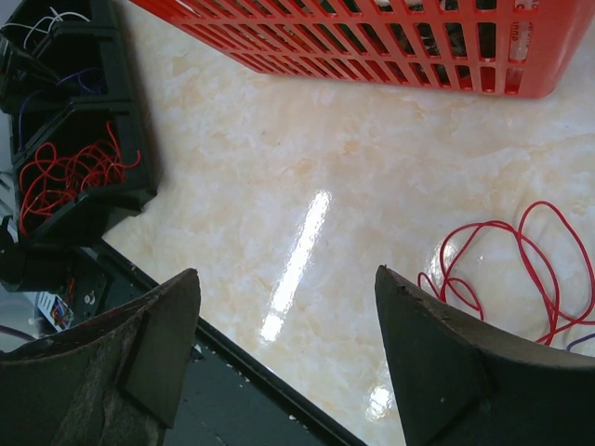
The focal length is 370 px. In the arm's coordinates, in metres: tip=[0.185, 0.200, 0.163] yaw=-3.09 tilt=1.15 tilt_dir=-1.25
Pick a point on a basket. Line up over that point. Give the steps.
Basket: at (490, 46)
Where the gripper would land: (391, 287)
Gap right in the picture ~ 0.082 m
Gap up in the picture ~ 0.121 m
Picture right, in the arm's axes = (cos(yaw), sin(yaw)) = (cos(-3.09), sin(-3.09)) = (-0.999, -0.052)
Picture up, in the arm's axes = (-sin(yaw), cos(yaw)) = (0.052, -0.999)
Move = gap right * picture right + gap up * picture up = 0.082 * (-0.999, -0.052) + 0.121 * (0.052, -0.999) = (-0.076, -0.125) m
Target = tip + move = (0.185, 0.200) + (-0.076, -0.125) = (0.109, 0.075) m
Length of the move = sqrt((-0.076)**2 + (-0.125)**2) = 0.146 m
Lined up to begin with (within 0.02 m)? 0.146 >= 0.02, so no
